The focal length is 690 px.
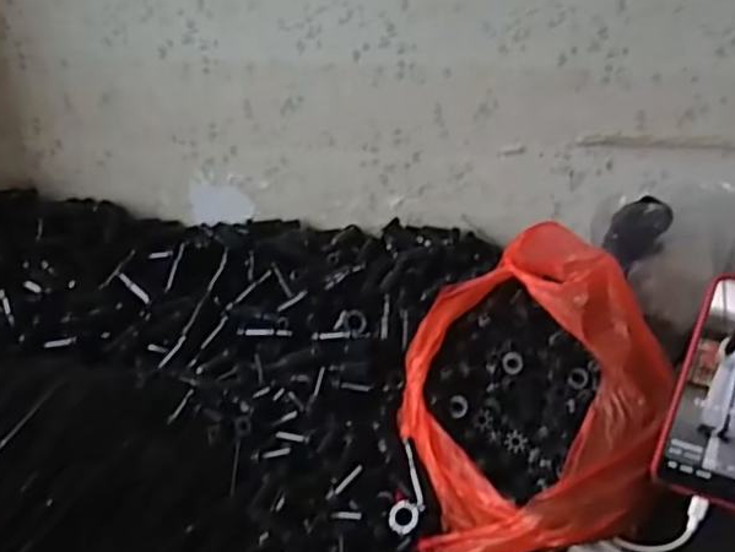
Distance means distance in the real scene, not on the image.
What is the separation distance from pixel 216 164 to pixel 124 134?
116mm

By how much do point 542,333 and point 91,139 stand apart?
1.907 ft

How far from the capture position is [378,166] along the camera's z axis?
0.839 metres

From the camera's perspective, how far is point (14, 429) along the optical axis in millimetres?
521

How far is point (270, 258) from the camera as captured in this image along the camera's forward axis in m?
0.808

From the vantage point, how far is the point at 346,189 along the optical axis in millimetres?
854

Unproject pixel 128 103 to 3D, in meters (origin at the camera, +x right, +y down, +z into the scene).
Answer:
(-0.289, -0.205, 0.816)

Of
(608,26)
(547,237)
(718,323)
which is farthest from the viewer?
(608,26)

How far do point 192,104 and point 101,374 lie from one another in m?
0.337

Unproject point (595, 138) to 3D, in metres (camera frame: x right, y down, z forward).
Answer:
(0.257, -0.155, 0.803)

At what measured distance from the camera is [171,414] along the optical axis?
624 millimetres

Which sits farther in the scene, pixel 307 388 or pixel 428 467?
pixel 307 388

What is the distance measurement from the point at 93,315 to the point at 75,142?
0.231m

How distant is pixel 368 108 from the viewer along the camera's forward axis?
0.806m

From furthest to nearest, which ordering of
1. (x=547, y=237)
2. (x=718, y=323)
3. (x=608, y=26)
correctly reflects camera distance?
1. (x=608, y=26)
2. (x=547, y=237)
3. (x=718, y=323)

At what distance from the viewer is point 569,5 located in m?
0.740

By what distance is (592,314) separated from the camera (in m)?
0.579

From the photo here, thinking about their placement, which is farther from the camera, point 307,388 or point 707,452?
point 307,388

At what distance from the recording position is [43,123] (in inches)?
32.61

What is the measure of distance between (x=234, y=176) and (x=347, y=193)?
0.142m

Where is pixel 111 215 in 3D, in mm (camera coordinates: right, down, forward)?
(-320, -74, 837)

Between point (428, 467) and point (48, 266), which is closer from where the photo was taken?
point (428, 467)

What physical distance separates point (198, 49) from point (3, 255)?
1.087 feet
